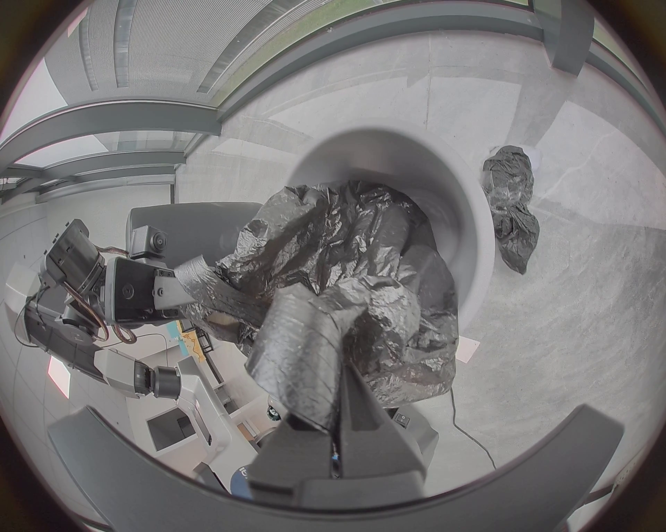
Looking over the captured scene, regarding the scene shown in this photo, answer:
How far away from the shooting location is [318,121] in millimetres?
415

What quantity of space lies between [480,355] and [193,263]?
48.2cm

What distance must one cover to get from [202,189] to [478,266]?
171.1 centimetres

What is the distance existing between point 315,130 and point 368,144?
1.327 ft

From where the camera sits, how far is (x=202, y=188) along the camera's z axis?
119.9cm

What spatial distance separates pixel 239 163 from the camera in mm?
723

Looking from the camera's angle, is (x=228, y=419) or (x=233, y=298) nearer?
(x=233, y=298)

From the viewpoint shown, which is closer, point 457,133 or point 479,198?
point 479,198

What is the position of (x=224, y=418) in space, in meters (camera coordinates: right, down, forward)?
(-0.209, 0.292, 0.249)

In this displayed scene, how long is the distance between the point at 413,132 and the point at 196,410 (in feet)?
1.918

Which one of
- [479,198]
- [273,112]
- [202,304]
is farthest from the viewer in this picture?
[273,112]

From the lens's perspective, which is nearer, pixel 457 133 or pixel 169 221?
pixel 457 133

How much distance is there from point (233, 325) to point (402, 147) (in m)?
0.208

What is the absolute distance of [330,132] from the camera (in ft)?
0.469

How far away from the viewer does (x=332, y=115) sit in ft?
1.261

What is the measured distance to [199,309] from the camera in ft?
0.411

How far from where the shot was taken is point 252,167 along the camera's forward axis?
656 mm

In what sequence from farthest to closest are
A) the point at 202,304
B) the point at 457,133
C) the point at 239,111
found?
the point at 239,111, the point at 457,133, the point at 202,304

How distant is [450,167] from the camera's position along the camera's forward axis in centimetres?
9.4

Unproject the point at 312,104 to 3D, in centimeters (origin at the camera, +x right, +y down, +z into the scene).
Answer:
(-5.9, -47.1, 41.0)

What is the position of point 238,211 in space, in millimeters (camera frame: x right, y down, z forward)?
(-276, -162, 475)

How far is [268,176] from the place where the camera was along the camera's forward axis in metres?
0.596

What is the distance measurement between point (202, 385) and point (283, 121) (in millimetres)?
800
